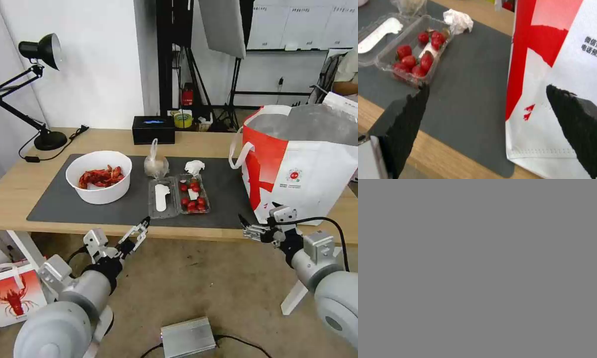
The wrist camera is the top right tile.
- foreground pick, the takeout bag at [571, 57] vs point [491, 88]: takeout bag at [571, 57]
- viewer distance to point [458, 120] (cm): 25.9
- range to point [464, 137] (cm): 24.1
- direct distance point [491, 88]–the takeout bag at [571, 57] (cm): 19.4
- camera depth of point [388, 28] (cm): 36.0
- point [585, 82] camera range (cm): 15.1
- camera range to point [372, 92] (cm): 25.0
